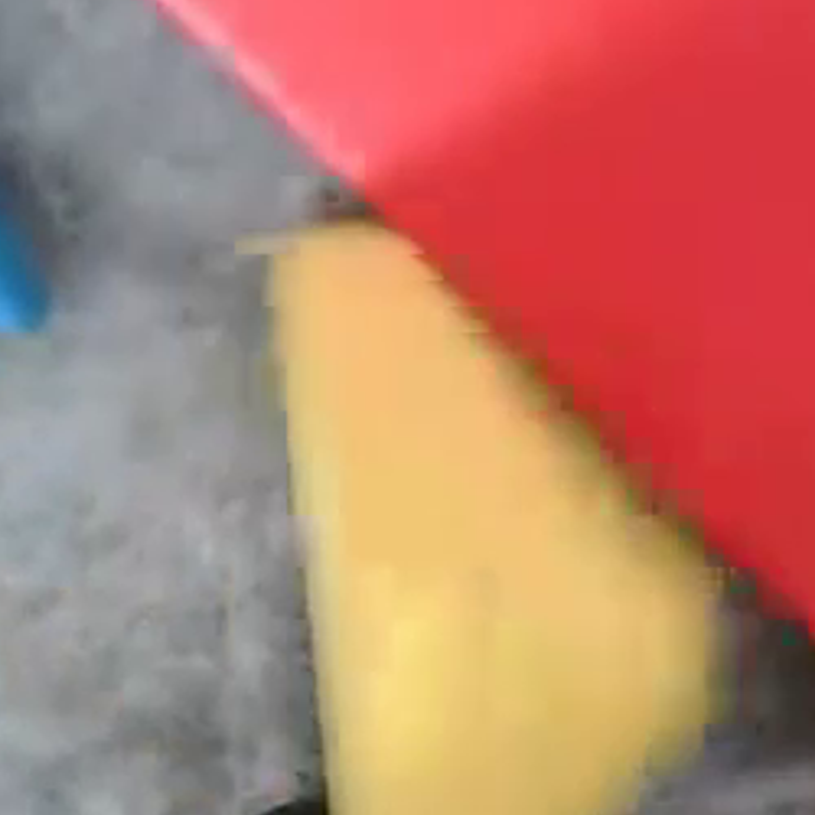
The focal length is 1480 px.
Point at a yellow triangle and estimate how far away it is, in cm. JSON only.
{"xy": [412, 454], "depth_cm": 9.4}
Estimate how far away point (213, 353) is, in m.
0.105
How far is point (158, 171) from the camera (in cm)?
10.0
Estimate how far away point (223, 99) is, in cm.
9.8
